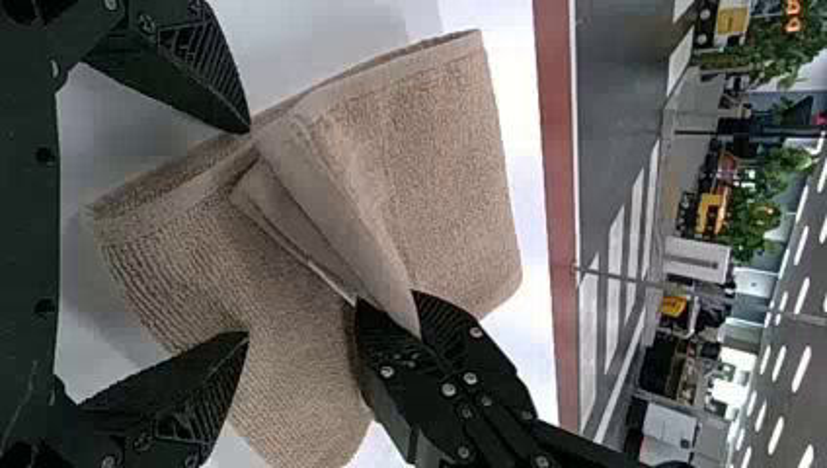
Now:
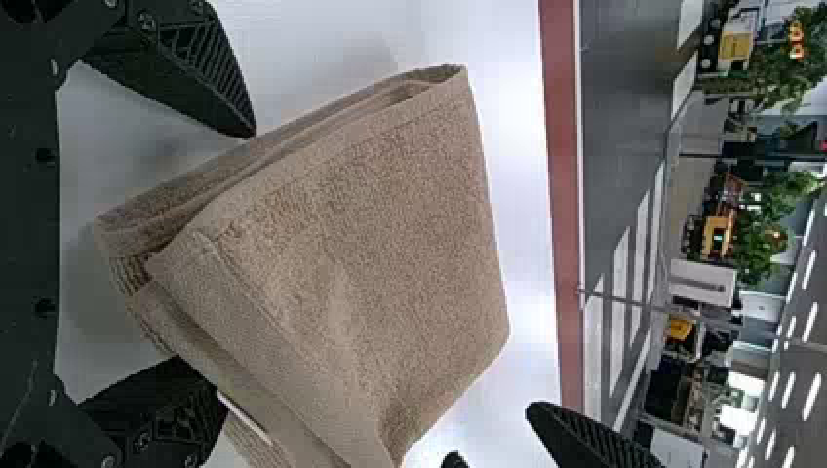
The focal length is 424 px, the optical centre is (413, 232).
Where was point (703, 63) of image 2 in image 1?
[699, 38]
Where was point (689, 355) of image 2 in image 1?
[683, 332]
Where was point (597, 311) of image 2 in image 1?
[593, 288]
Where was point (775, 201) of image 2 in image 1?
[769, 178]
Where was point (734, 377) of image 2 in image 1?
[726, 352]
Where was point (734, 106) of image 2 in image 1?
[730, 82]
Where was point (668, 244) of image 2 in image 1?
[662, 222]
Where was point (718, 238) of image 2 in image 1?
[713, 216]
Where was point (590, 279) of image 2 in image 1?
[585, 257]
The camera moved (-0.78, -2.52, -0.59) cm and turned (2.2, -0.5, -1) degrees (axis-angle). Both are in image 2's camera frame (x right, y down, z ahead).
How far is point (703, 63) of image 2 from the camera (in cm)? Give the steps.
Same point in image 1: (699, 38)
Lens distortion: small
Corrected for the turn = (699, 38) rotated by (-2.2, 0.5, 1) degrees = (703, 61)
Disparity in y = 61 - 63 = -2 px, too small to triangulate
Depth ~ 708.6 cm
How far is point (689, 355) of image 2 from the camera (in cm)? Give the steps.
Same point in image 1: (683, 332)
Lens distortion: small
Corrected for the turn = (683, 332) rotated by (-2.2, 0.5, 1) degrees = (689, 355)
Disparity in x = 689 - 689 = 0 px, too small to triangulate
Depth ~ 739.8 cm
